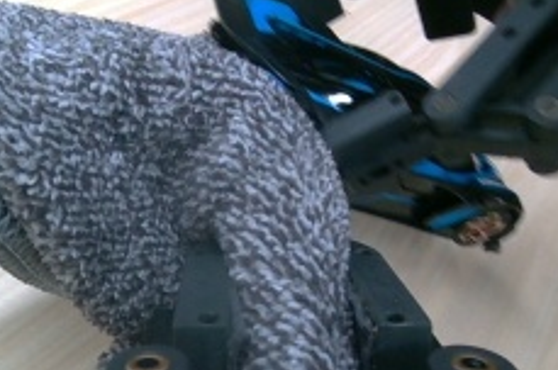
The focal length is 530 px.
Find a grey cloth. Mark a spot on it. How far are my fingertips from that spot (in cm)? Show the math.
Where the fingertips would meet: pixel (274, 278), depth ~ 11.2 cm
Grey cloth: pixel (88, 142), depth ~ 9.5 cm
Ahead = object depth - fingertip depth = 9.5 - 11.2 = -1.7 cm
Right of the fingertips ~ -3.5 cm
Down from the fingertips ~ -2.6 cm
Straight-line distance = sqrt(ahead**2 + right**2 + down**2) = sqrt((-1.7)**2 + (-3.5)**2 + (-2.6)**2) = 4.7 cm
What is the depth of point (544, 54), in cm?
12.9
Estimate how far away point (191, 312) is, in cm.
7.6
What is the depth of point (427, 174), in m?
0.185
